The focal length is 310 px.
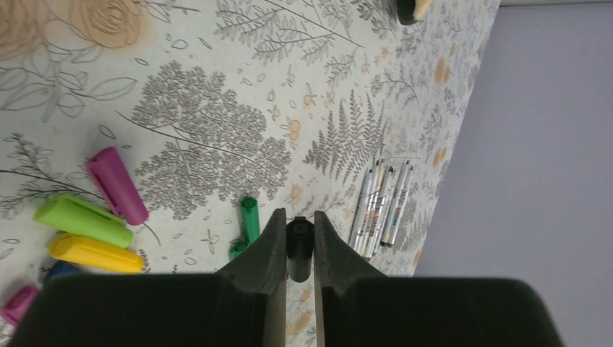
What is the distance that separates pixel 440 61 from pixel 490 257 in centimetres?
45.1

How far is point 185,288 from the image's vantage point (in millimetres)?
33

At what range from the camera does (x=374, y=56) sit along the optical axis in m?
0.310

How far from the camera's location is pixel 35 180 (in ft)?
0.420

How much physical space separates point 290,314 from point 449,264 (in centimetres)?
53.0

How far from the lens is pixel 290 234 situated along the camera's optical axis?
12.0 centimetres

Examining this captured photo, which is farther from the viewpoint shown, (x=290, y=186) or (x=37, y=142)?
(x=290, y=186)

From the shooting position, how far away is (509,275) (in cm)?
64.8

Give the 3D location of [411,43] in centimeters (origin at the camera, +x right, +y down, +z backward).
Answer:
(12.4, -15.9, -37.0)

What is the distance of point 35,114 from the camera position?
122 millimetres

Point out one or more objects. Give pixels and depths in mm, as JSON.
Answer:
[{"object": "black cap", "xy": [299, 249], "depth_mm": 123}]

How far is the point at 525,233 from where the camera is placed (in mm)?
632

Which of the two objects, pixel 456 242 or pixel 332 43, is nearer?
pixel 332 43

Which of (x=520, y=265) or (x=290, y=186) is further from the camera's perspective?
(x=520, y=265)

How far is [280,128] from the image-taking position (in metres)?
0.234

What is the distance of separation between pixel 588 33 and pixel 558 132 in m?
0.198

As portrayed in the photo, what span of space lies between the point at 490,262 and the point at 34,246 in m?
0.760

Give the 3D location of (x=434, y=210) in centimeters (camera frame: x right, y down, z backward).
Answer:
(30.2, 8.0, -73.9)
